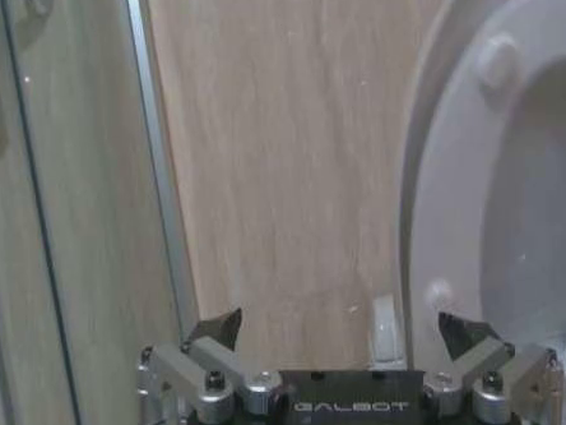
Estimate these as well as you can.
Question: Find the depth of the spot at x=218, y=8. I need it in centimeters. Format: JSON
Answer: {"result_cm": 85.8}

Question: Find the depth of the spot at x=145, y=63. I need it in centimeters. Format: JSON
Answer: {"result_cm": 83.8}

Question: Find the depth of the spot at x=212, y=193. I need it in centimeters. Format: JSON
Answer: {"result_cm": 89.3}

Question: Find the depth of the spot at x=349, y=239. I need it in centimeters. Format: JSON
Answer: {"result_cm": 86.5}

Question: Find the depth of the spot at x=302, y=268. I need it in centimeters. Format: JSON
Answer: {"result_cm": 87.9}

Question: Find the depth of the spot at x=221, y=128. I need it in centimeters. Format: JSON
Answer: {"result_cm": 87.9}

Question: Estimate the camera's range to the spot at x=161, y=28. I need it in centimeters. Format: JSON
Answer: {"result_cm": 87.6}

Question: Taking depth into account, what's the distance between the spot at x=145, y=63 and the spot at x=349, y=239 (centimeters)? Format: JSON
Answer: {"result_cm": 48.5}

